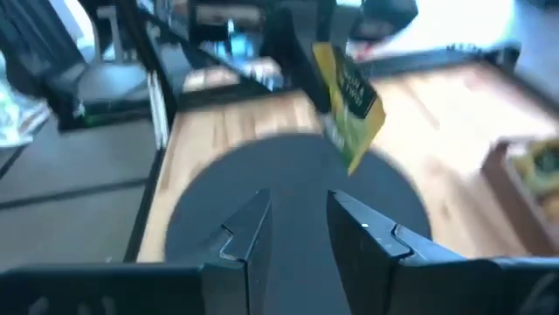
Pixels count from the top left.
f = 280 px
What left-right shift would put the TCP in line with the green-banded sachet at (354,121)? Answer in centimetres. Around 3.4 centimetres to the right.
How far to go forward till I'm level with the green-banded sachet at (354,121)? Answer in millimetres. Looks like 69 millimetres.
